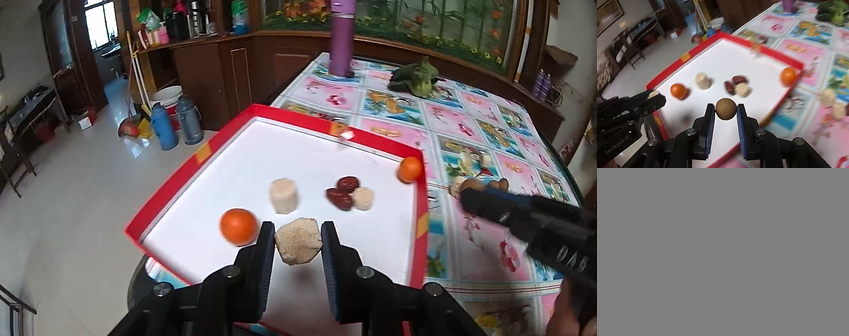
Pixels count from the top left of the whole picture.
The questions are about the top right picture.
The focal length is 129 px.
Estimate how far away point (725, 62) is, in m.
0.295
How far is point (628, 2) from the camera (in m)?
3.053
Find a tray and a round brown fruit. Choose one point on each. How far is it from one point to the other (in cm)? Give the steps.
Tray: pixel (789, 60), depth ≈ 21.4 cm
Round brown fruit: pixel (725, 108), depth ≈ 11.1 cm
Difference in the image plane ≈ 13.0 cm
Depth difference = 21.4 − 11.1 = 10.3 cm
Total distance = √(difference in the image plane² + depth difference²) = √(13.0² + 10.3²) = 16.6 cm
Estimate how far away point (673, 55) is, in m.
2.245
